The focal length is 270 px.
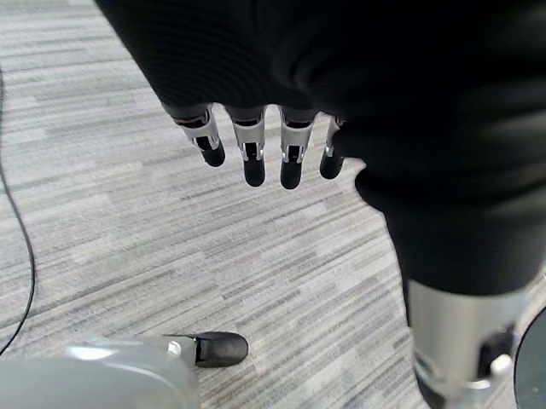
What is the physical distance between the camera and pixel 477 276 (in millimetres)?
53

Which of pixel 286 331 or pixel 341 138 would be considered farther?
pixel 286 331

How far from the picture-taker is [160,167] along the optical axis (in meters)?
0.61

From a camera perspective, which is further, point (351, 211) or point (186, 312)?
point (351, 211)

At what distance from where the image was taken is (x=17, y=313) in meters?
0.44

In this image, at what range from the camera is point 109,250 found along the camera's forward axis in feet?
1.69

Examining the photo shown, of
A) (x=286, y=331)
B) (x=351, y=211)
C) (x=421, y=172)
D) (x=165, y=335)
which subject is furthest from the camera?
(x=351, y=211)

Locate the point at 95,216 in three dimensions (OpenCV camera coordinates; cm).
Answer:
(-36.4, -0.5, 52.9)

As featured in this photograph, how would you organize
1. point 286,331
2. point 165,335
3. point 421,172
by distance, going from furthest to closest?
point 286,331, point 165,335, point 421,172

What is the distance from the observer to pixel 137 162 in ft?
1.96

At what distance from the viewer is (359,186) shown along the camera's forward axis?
0.07 m

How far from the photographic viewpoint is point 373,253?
2.264 ft

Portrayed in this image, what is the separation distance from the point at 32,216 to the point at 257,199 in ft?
1.42

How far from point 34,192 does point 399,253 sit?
672 millimetres

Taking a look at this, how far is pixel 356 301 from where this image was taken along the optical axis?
24.67 inches

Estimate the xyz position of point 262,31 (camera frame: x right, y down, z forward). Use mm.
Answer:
(-3, -37, 53)

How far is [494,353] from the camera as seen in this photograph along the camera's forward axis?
0.06 m

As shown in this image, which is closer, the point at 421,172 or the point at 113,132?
the point at 421,172

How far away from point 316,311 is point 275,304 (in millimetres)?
97

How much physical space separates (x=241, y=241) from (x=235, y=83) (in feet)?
1.76

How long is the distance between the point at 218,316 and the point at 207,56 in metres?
0.53

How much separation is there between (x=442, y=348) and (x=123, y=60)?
0.87 meters

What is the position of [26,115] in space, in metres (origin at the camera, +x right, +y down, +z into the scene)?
(-0.537, -0.221, 0.562)
